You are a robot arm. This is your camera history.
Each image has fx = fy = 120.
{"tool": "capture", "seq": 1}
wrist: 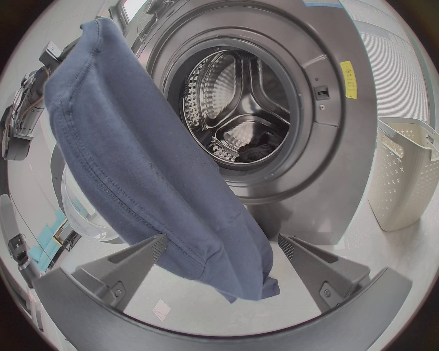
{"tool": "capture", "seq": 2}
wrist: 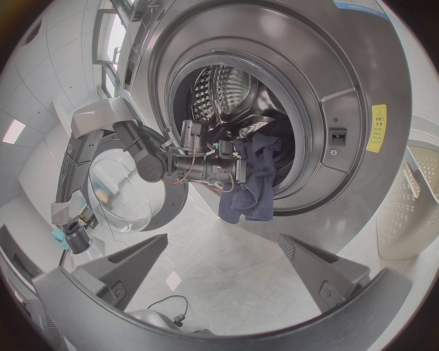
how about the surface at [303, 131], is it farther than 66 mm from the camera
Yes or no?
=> Yes
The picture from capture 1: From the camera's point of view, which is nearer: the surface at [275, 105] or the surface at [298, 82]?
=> The surface at [298, 82].
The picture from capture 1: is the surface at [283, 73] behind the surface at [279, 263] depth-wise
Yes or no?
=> No
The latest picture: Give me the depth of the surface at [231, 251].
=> It's 493 mm away.
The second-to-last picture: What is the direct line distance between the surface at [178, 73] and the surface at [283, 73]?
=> Roughly 209 mm in a straight line.
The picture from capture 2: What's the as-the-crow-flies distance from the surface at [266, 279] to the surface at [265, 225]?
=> Close to 225 mm.
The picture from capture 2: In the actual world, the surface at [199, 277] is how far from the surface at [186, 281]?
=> Roughly 80 mm.
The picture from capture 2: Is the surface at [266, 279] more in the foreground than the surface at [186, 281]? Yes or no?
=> Yes
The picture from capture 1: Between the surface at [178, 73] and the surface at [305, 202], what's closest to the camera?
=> The closer one is the surface at [178, 73].
